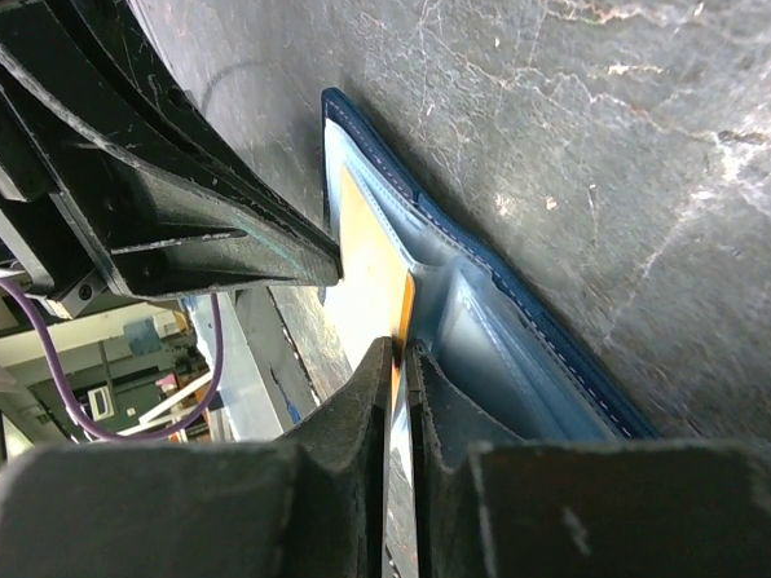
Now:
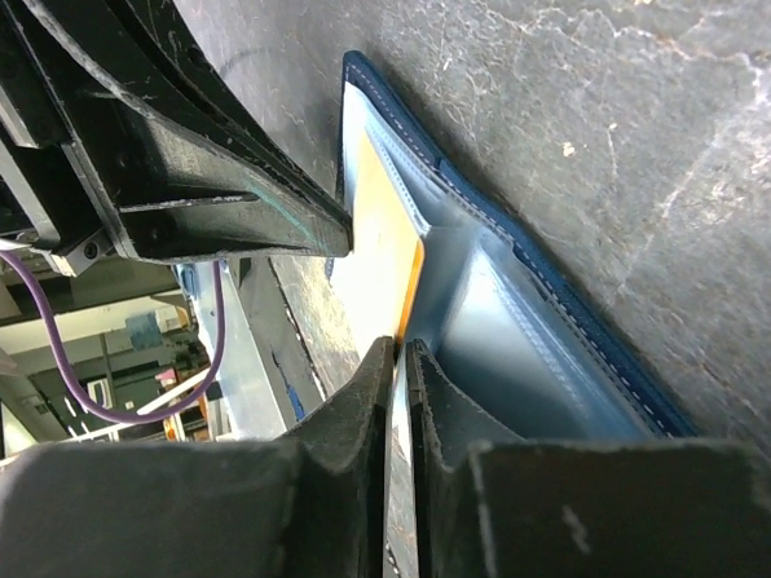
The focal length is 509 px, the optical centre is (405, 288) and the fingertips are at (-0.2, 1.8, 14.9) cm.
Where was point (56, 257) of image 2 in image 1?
[51, 302]
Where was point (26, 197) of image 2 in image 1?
[18, 246]
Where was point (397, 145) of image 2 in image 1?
[377, 179]
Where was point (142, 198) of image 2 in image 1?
[133, 239]
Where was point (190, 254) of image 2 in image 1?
[183, 289]
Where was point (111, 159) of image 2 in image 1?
[100, 204]
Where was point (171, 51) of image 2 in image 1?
[151, 94]
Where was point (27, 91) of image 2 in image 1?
[13, 148]
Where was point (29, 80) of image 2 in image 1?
[13, 138]
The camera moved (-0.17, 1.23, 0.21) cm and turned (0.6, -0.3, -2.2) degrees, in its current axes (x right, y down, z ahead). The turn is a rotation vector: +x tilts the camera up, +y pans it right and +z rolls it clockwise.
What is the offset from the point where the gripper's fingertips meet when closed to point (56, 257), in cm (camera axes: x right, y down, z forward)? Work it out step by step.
Same point in image 1: (51, 302)
Lens distortion: small
With the camera's turn undone = (51, 302) rotated by (-0.6, 0.3, 2.2) degrees = (54, 294)
Parallax in y = 294 - 257 = 37 px
Pixels from centre = 294 - 288 = 6 px
Depth = (focal length * move down - pixels from centre * move ahead) / parallax = (509 * 1.23 - 6 * 0.21) / 37 = (626.07 - 1.26) / 37 = 624.81 / 37 = 16.9 cm
Right of the camera: about -11.8 cm
Down from the camera: about -1.0 cm
From the fingertips = (right, down, depth) - fingertips = (-11.8, -1.0, 16.9) - (-0.2, 1.8, 14.9) = (-11.6, -2.8, 2.0) cm
Between the fingers? no
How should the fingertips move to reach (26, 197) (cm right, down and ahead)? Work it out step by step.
Same point in image 1: (18, 246)
Lens distortion: small
With the camera's turn undone = (18, 246) rotated by (-0.6, 0.3, 2.2) degrees = (24, 237)
Parallax in y = 237 - 197 = 40 px
Pixels from centre = 237 - 288 = -51 px
Depth = (focal length * move down - pixels from centre * move ahead) / parallax = (509 * 1.23 - (-51) * 0.21) / 40 = (626.07 - (-10.71)) / 40 = 636.78 / 40 = 15.9 cm
Right of the camera: about -12.0 cm
Down from the camera: about -2.9 cm
From the fingertips = (right, down, depth) - fingertips = (-12.0, -2.9, 15.9) - (-0.2, 1.8, 14.9) = (-11.8, -4.7, 1.0) cm
Between the fingers? no
